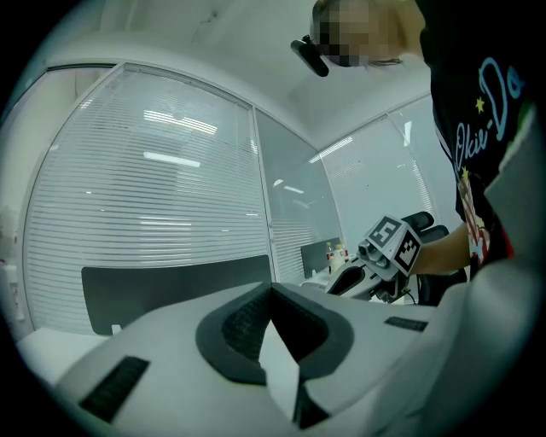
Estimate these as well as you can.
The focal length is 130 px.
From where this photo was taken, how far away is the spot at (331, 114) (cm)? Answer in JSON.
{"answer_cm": 157.6}
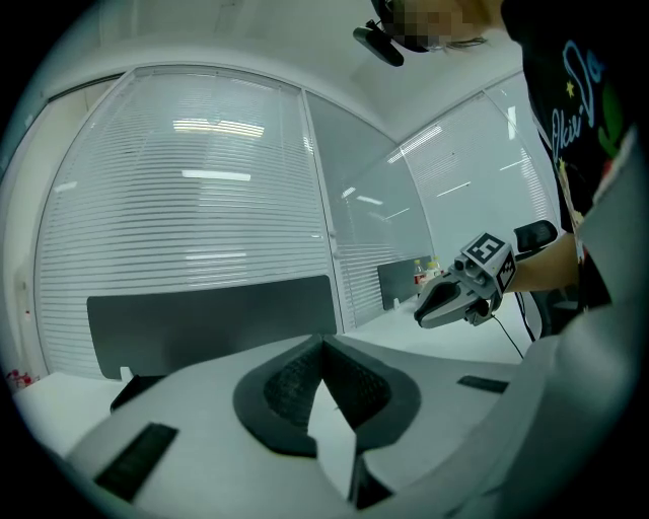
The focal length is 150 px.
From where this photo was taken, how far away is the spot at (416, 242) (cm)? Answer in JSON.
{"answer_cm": 109.3}
